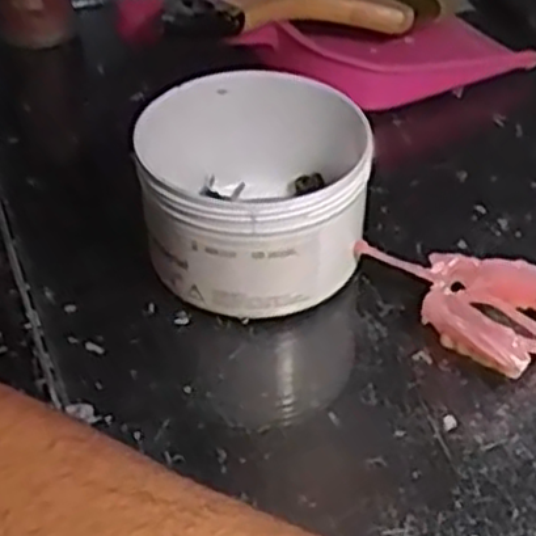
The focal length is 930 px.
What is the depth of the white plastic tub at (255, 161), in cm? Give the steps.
Endpoints: (252, 70), (252, 319)
Physical size ~ 10.2 cm
Size in the image = 319 - 70 = 249 px
Depth = focal length * physical size / size in the image = 930 * 10.2 / 249 = 38.1 cm
